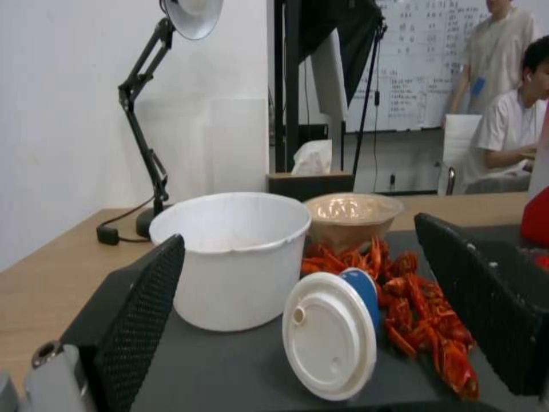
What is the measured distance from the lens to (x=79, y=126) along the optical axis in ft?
2.543

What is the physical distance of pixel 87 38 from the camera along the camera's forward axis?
2.409 ft

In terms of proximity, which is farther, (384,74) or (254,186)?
(384,74)

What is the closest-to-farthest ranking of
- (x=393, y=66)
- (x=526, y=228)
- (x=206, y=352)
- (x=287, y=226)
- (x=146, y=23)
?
(x=206, y=352)
(x=287, y=226)
(x=526, y=228)
(x=146, y=23)
(x=393, y=66)

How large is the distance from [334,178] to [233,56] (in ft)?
1.222

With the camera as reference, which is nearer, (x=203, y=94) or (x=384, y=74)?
(x=203, y=94)

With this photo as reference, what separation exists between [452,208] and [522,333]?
0.786m

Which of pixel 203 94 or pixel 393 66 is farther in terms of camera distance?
pixel 393 66

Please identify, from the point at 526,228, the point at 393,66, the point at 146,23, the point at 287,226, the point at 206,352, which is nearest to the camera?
the point at 206,352

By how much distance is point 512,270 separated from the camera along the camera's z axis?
76 mm

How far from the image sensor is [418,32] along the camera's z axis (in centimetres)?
244.7

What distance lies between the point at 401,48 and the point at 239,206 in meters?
2.543

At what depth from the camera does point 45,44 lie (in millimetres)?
732

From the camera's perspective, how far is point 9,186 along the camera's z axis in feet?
2.603

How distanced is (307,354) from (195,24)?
1.532ft

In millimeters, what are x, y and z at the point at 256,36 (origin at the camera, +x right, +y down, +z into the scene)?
(-49, -354, 756)

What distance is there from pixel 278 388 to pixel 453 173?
210.4cm

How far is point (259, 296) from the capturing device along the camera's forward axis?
1.091 feet

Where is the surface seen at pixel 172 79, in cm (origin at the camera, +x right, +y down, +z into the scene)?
(-28.0, -27.1, 76.5)

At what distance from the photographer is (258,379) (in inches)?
11.00

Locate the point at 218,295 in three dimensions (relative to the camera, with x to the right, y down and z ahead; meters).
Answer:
(-0.065, 0.074, 0.321)

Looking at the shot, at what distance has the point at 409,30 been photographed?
2.440m

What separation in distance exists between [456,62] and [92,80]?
288.1 cm
